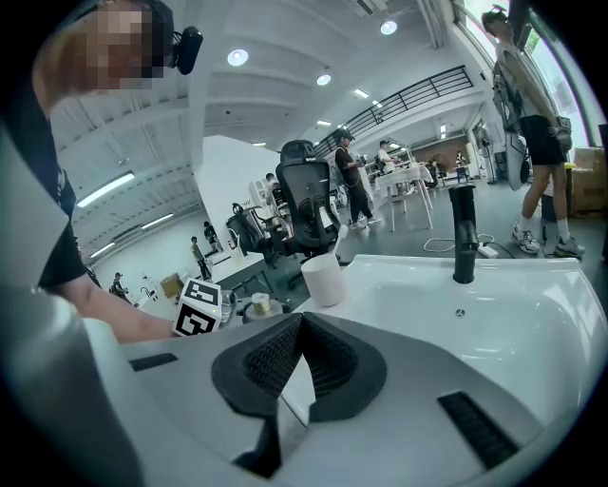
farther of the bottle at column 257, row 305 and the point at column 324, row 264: the point at column 324, row 264
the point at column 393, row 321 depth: 22.1 cm
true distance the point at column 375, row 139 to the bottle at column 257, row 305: 634.9 cm
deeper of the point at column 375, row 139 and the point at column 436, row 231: the point at column 375, row 139
